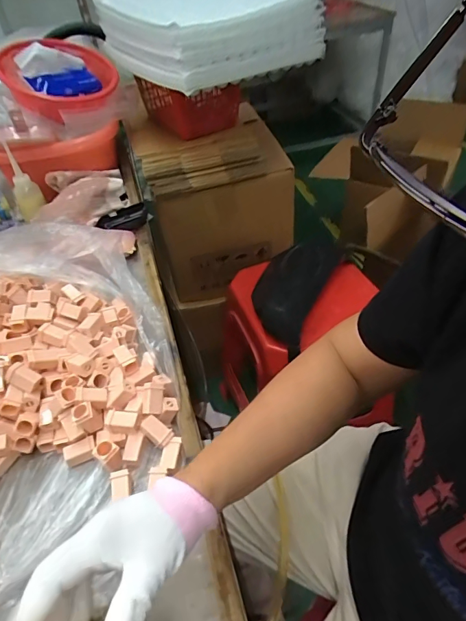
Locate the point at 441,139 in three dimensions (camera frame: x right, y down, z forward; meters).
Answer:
(0.769, -0.631, 1.522)

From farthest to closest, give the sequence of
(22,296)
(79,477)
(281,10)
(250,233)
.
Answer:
(250,233) > (281,10) > (22,296) > (79,477)

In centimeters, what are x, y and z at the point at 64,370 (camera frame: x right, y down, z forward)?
(-21.0, 7.5, 51.3)

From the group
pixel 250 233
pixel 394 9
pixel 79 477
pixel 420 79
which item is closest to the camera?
pixel 79 477

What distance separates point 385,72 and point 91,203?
183.6cm

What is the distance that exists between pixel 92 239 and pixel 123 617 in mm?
477

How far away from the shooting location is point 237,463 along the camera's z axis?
0.346 meters

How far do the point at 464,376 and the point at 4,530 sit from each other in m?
0.462

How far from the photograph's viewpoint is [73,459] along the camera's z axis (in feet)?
1.531

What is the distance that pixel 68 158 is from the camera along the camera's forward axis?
0.800m

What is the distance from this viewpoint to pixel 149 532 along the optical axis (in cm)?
29.0

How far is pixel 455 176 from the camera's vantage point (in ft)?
5.413

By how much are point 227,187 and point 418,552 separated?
74.7cm

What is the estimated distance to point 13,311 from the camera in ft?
1.861

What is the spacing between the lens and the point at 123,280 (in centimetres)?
58.0

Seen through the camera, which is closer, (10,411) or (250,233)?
(10,411)

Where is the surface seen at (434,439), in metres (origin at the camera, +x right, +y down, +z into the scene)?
(0.134, 0.086, 0.279)

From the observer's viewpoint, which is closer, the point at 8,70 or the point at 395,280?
the point at 395,280

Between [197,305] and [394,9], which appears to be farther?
[394,9]

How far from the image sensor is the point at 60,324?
55.9 cm

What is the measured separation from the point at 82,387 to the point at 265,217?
63.1 centimetres

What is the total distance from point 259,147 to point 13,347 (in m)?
0.601

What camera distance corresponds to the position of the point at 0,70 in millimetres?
731
